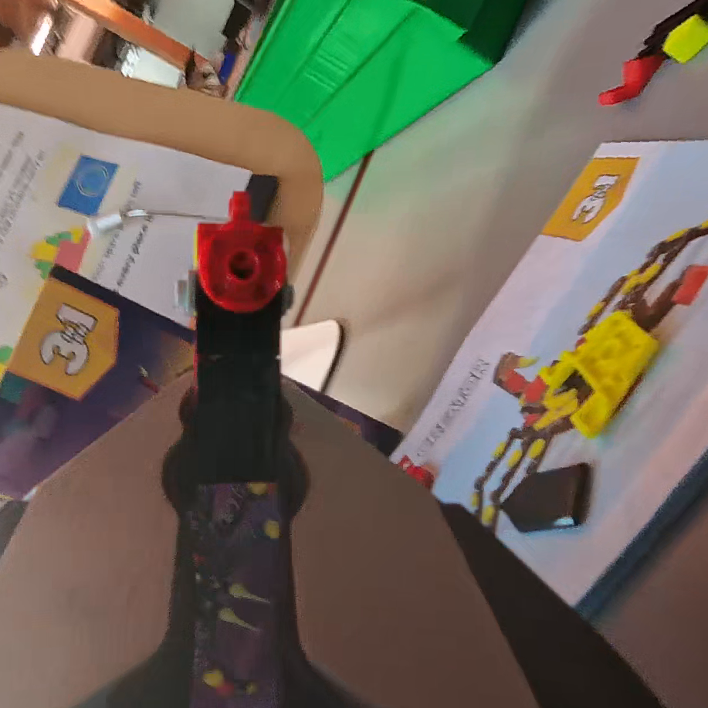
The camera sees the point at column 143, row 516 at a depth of 8.4 centimeters.
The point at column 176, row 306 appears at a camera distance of 29.1 centimeters.
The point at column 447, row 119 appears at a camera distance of 36.8 centimeters.
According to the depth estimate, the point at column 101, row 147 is 32.1 centimeters from the camera.
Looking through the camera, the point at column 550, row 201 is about 23.7 centimeters away.
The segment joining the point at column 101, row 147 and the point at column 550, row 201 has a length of 22.1 centimeters.
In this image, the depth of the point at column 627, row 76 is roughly 22.5 centimeters.
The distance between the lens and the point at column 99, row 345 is 19.4 centimeters.
